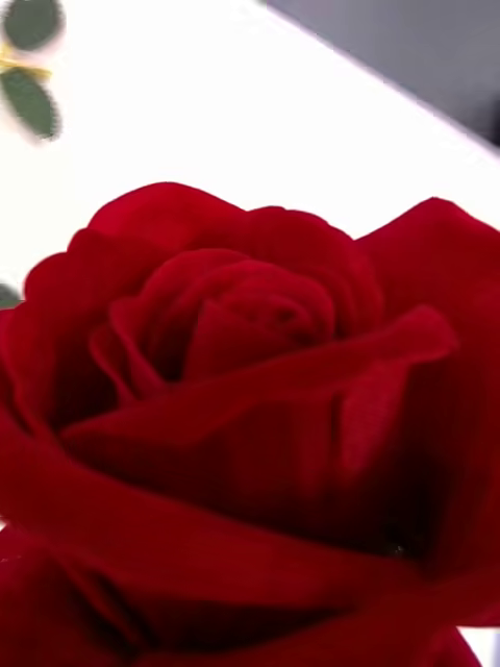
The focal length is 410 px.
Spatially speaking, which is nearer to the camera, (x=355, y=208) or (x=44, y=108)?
(x=44, y=108)

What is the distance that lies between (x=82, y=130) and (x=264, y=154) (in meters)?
0.13

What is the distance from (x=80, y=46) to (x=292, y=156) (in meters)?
0.16

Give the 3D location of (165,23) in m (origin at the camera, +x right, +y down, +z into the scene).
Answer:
(-0.054, -0.213, 0.277)

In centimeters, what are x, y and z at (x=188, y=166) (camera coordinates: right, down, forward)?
(-4.0, -11.9, 28.9)

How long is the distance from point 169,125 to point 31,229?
0.12m

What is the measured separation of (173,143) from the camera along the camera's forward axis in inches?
11.15

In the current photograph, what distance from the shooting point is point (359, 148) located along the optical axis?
1.151ft

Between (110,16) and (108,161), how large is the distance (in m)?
0.09

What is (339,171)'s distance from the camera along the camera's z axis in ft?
1.12

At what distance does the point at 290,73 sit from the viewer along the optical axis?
319 mm

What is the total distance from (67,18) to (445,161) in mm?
338

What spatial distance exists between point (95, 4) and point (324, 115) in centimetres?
18.0

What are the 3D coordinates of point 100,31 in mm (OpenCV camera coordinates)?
(-93, -195, 260)

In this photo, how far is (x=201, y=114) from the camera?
0.955 feet

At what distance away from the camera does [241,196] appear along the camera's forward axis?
0.31m

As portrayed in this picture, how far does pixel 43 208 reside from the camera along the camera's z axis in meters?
0.25

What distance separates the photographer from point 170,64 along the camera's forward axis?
0.28 metres

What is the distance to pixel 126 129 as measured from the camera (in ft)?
0.89

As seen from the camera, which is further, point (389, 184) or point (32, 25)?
point (389, 184)

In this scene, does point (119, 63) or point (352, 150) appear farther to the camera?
point (352, 150)
